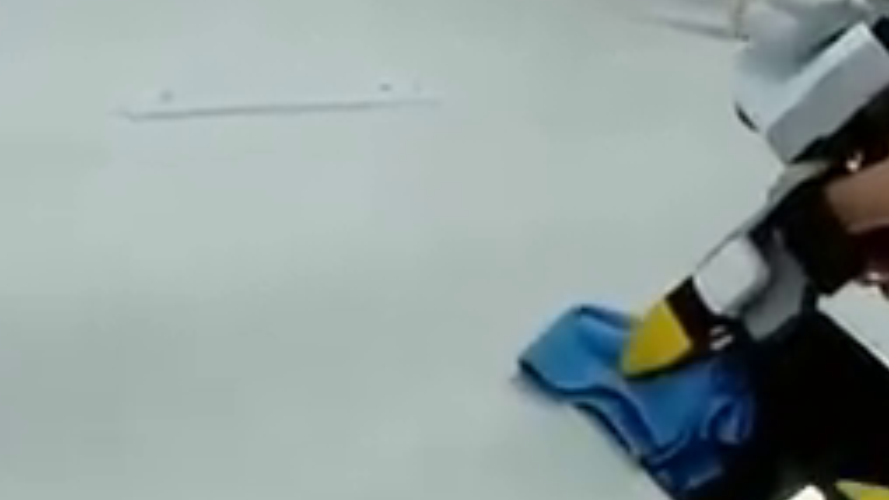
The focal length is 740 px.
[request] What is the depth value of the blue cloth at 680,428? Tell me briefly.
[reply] The estimated depth of the blue cloth at 680,428 from the camera is 11.7 in.
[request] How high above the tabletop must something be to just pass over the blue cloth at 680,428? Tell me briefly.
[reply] The top of the blue cloth at 680,428 is 1.8 in above the tabletop.
